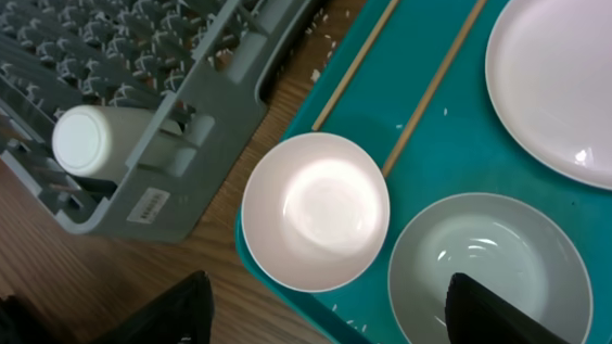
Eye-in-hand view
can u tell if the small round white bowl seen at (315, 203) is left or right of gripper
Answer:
Left
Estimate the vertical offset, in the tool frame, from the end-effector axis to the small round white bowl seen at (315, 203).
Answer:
8.5 centimeters down
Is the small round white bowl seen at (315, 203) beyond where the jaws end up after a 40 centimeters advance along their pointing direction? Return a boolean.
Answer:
False
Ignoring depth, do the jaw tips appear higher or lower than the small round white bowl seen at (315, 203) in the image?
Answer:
Lower
